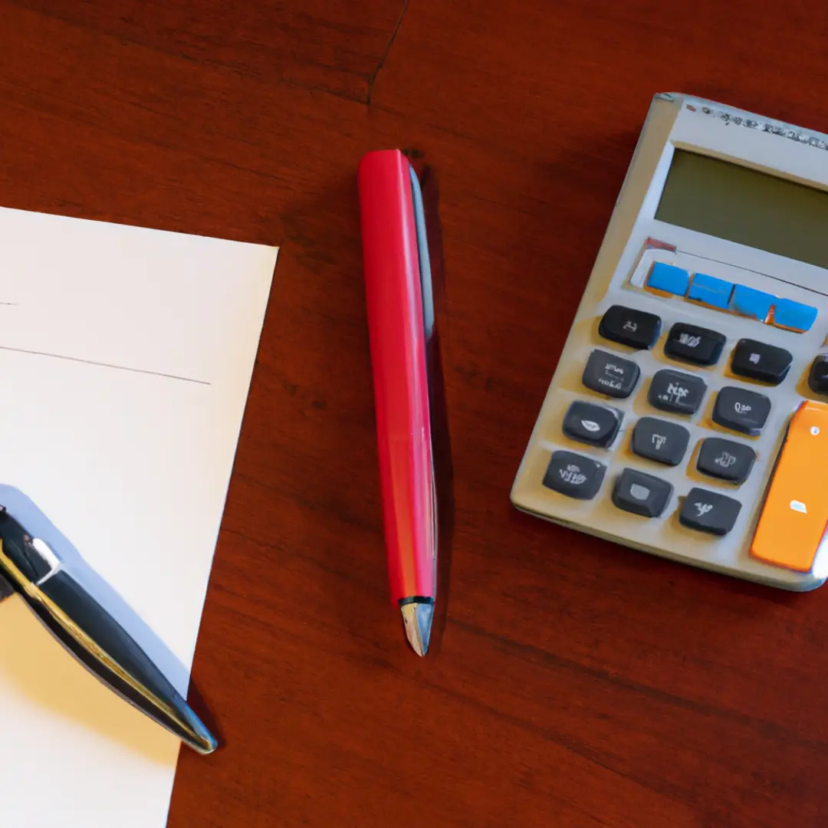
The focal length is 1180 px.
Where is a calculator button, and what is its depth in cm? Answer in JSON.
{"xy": [709, 511], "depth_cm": 29.9}
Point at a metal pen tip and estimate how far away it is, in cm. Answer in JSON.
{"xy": [418, 624], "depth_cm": 30.2}
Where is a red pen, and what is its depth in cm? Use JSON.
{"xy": [403, 382], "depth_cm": 31.0}
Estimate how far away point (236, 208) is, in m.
0.338
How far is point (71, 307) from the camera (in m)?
0.334
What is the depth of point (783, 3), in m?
0.343
